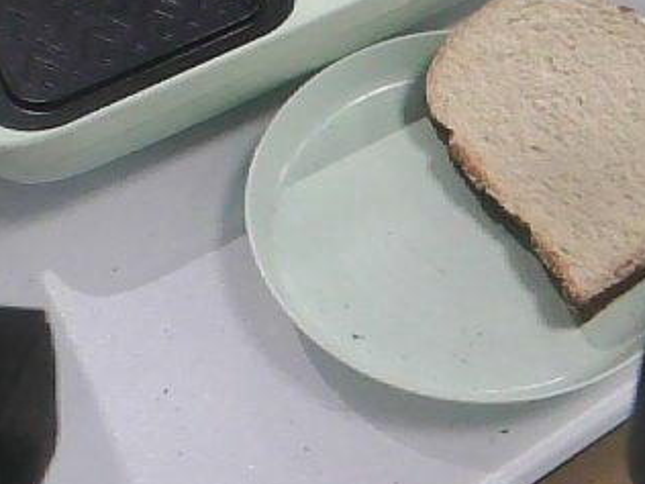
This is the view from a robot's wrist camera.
<question>What's the camera depth reading for point (341, 366)? Roughly is fine. Reply in plain English.</question>
<answer>Seen from the camera, point (341, 366) lies at a depth of 39 cm.</answer>
<question>What's the camera depth reading for point (327, 321)? Roughly is fine. Reply in plain English.</question>
<answer>Seen from the camera, point (327, 321) lies at a depth of 39 cm.</answer>
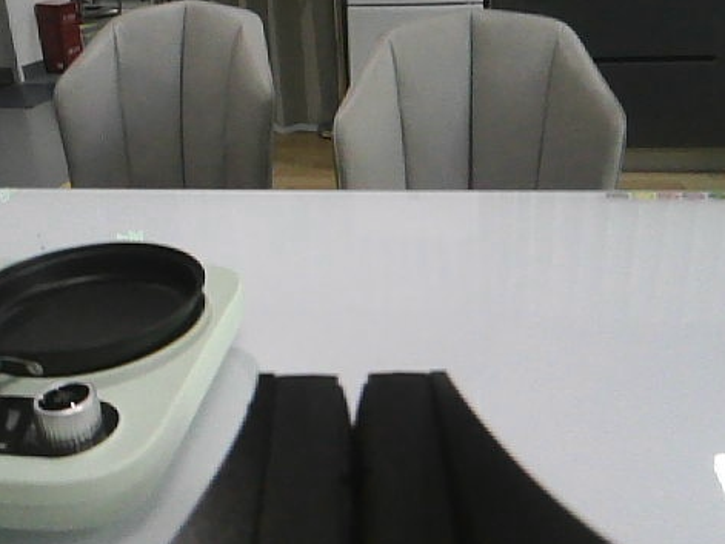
<question>What's the camera depth reading for point (456, 156)? Roughly is fine. Reply in plain English.</question>
<answer>Seen from the camera, point (456, 156) lies at a depth of 135 cm.</answer>
<question>What's the camera depth reading for point (28, 284)? Roughly is fine. Reply in plain English.</question>
<answer>Seen from the camera, point (28, 284) lies at a depth of 56 cm.</answer>
